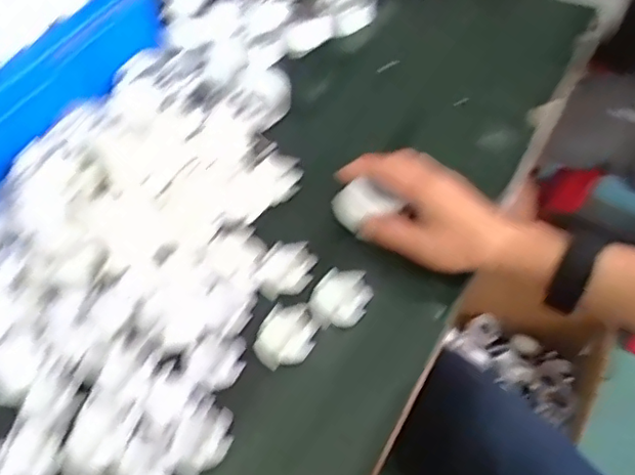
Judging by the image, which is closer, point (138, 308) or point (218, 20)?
point (138, 308)

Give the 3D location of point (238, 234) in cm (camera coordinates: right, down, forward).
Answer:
(-6.5, -0.2, 49.1)

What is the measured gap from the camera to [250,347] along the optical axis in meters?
0.44

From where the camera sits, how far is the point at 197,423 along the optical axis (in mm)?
411

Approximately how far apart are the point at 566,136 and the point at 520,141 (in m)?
0.33

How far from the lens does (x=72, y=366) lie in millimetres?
440

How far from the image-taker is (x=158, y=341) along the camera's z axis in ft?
1.45

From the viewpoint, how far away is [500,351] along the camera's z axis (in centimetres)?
109.9

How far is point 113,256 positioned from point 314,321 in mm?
166

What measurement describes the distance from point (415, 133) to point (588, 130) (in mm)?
263

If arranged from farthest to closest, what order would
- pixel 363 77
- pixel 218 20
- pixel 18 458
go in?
1. pixel 363 77
2. pixel 218 20
3. pixel 18 458

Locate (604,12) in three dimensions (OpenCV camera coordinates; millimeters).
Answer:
(334, -261, 694)

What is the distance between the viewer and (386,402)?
534 mm

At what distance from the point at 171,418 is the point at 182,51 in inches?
15.37

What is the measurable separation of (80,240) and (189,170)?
10.5 centimetres

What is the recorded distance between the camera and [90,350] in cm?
44.6

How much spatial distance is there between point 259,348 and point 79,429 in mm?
134

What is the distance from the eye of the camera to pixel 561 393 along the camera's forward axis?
999 mm

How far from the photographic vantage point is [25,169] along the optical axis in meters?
0.49

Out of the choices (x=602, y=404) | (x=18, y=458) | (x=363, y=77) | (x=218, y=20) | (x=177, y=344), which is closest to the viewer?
(x=18, y=458)

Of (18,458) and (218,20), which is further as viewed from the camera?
(218,20)

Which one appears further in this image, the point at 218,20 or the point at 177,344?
the point at 218,20

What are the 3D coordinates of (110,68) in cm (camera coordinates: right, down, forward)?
(-20.1, -16.4, 57.8)
